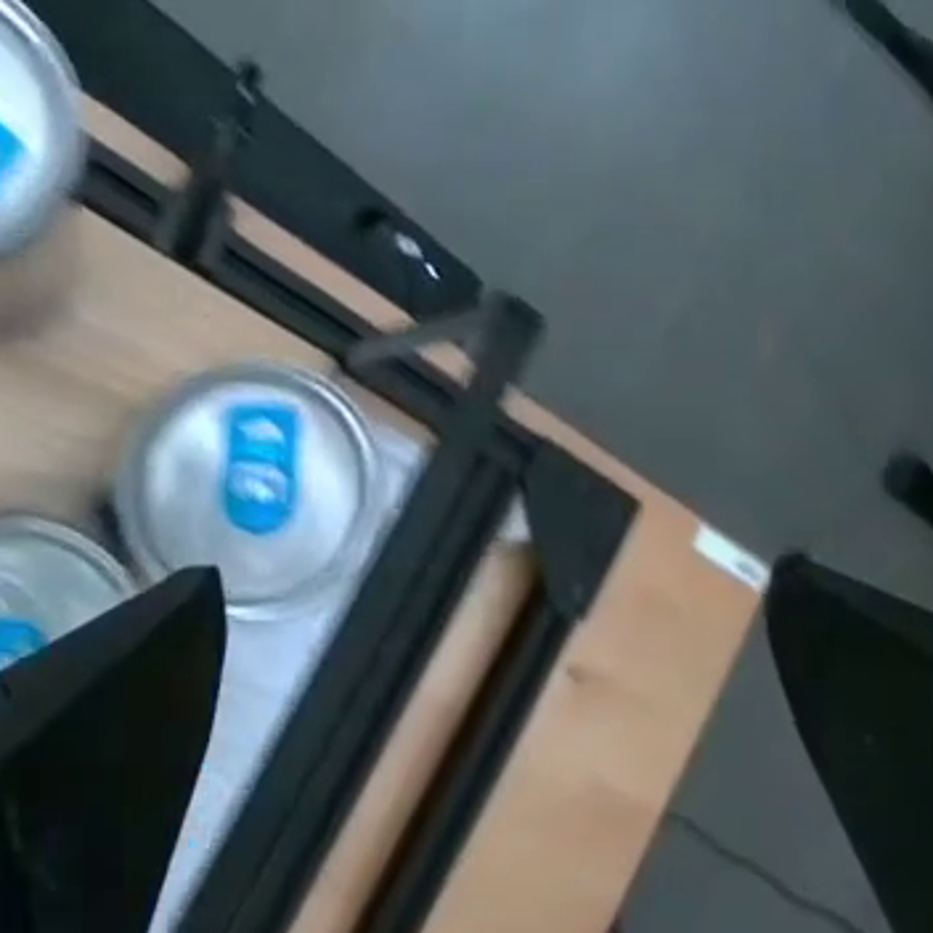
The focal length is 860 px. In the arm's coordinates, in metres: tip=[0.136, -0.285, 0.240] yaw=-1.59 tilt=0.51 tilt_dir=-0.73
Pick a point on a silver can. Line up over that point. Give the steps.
Silver can: at (11, 579)
Where the gripper would land: (345, 569)
Error right in the image ≈ -0.063 m
Error up in the image ≈ 0.000 m
Image right, in the arm's axes = (cos(yaw), sin(yaw)) = (cos(-1.59), sin(-1.59)) = (-0.019, -1.000)
Image up, in the arm's axes = (-sin(yaw), cos(yaw)) = (1.000, -0.019)
Move = error right × image right + error up × image up = -0.063 × (-0.019, -1.000) + 0.000 × (1.000, -0.019) = (0.001, 0.063) m
New position = tip + move = (0.136, -0.285) + (0.001, 0.063) = (0.137, -0.222) m
Length of the move = √(0.001² + 0.063²) = 0.063 m
Lined up before moving (within 0.02 m)? 0.063 ≥ 0.02, so no
